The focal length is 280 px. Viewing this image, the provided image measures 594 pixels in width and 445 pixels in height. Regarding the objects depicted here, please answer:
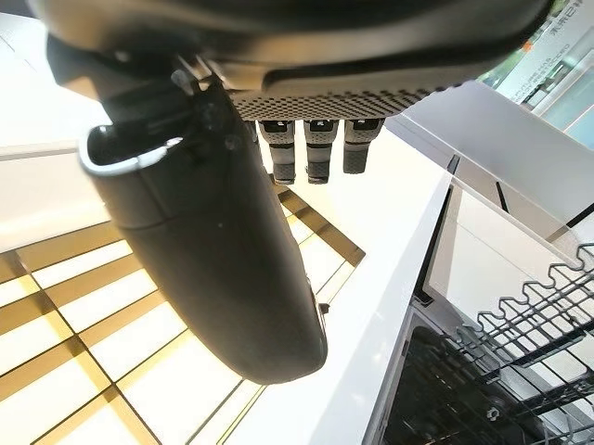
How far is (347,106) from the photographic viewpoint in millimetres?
84

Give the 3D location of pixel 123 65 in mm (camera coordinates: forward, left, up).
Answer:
(50, 30, 30)

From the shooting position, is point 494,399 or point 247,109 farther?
point 494,399

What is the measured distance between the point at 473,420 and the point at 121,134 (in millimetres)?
676

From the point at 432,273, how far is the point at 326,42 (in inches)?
23.63

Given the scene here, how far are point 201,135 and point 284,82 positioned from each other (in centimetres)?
2.6

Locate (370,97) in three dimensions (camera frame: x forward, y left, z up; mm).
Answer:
(76, -21, 37)

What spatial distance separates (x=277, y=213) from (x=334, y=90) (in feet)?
0.116

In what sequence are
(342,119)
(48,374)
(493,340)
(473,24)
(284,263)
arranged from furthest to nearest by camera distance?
1. (48,374)
2. (493,340)
3. (342,119)
4. (284,263)
5. (473,24)

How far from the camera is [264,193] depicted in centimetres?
6.4

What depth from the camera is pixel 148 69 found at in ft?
0.165

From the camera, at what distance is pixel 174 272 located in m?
0.062

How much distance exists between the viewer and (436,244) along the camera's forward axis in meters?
0.700

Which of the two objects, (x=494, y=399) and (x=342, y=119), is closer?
(x=342, y=119)

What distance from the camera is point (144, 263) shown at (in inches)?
2.53

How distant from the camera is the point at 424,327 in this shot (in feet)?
1.737

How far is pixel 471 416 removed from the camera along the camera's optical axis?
0.505 meters

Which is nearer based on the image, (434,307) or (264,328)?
(264,328)

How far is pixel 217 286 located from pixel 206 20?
0.164 feet

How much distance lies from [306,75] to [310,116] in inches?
1.17

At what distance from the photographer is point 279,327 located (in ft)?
0.240

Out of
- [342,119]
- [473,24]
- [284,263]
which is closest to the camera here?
[473,24]

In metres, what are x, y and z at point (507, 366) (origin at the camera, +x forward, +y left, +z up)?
(0.448, -0.341, -0.214)
